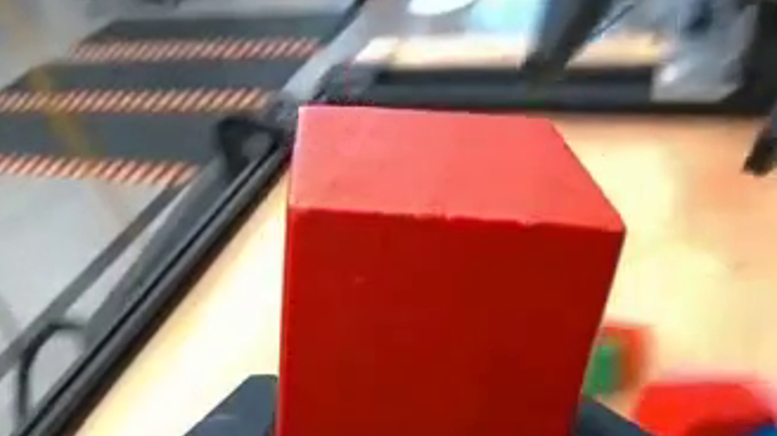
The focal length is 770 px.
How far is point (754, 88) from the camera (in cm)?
57.3
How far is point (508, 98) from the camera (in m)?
0.647
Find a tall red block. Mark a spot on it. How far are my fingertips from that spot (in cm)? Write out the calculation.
Where the fingertips would meet: at (376, 421), depth ≈ 11.0 cm
Tall red block: at (453, 221), depth ≈ 6.6 cm
Ahead = object depth - fingertip depth = 6.6 - 11.0 = -4.4 cm
Right of the fingertips ≈ 0.3 cm
Down from the fingertips ≈ -2.5 cm
Straight-line distance = √(ahead² + right² + down²) = √((-4.4)² + 0.3² + (-2.5)²) = 5.1 cm
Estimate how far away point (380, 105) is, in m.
0.690
